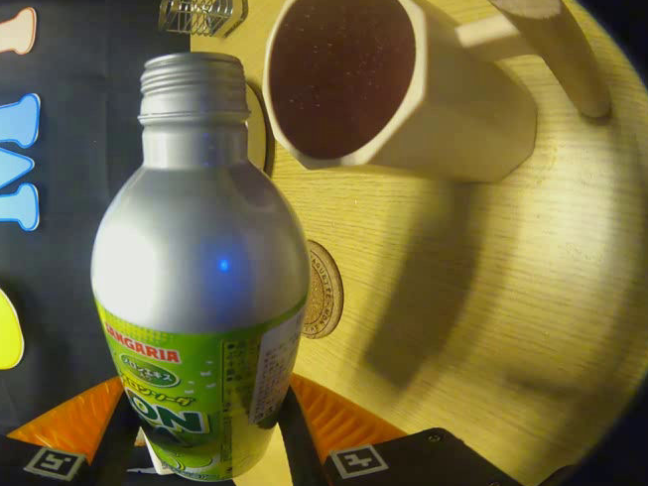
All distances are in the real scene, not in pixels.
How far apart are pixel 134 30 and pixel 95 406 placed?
832 millimetres

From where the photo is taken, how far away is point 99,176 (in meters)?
0.509

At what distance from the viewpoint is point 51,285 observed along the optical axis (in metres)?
0.465

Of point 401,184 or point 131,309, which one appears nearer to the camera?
point 131,309

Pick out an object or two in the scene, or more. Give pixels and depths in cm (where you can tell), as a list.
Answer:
- small wire holder (202, 8)
- wooden handle (543, 28)
- silver bottle (200, 266): 6.3 cm
- light wooden table (508, 276)
- round brown coaster (324, 290): 26.0 cm
- cream cup (409, 88)

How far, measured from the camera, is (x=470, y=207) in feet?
0.523

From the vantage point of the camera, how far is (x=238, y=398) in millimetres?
81

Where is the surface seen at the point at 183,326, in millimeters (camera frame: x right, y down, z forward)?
(-30, 21, 63)

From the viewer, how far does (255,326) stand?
2.79 inches

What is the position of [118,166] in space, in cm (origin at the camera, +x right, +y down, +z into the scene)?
(-40.2, -18.5, 53.0)

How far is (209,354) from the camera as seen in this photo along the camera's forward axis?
0.222 feet

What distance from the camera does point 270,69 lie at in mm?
108

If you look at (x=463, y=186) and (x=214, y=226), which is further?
(x=463, y=186)

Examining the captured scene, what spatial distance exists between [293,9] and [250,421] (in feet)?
0.574

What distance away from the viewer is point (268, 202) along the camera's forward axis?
77 mm

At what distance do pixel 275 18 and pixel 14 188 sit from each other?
0.604 metres

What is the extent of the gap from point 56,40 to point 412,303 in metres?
0.858

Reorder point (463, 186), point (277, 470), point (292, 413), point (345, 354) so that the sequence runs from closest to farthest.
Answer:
1. point (292, 413)
2. point (463, 186)
3. point (345, 354)
4. point (277, 470)
